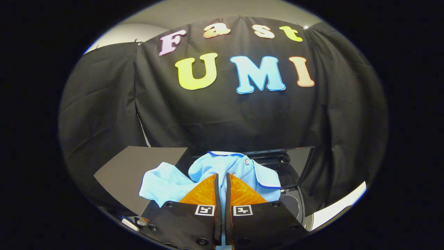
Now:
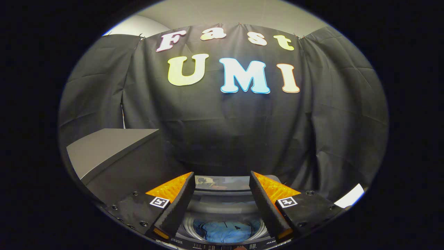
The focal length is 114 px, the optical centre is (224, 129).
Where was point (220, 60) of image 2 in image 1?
[231, 59]
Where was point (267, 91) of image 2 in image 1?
[283, 87]
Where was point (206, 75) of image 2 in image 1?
[219, 76]
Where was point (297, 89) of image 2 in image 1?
[311, 83]
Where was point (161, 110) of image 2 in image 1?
[179, 115]
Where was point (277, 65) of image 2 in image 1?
[289, 58]
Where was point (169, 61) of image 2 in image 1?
[176, 64]
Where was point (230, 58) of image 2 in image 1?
[240, 55]
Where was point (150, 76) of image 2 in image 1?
[160, 82]
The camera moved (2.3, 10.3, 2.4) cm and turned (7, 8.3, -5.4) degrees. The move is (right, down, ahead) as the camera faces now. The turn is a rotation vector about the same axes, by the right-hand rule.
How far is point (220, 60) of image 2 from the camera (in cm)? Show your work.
In image 1: (231, 59)
Lens distortion: too large to triangulate
Depth by eye ≈ 67.2 cm
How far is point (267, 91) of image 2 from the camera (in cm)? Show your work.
In image 1: (283, 87)
Lens distortion: too large to triangulate
Depth by eye ≈ 70.8 cm
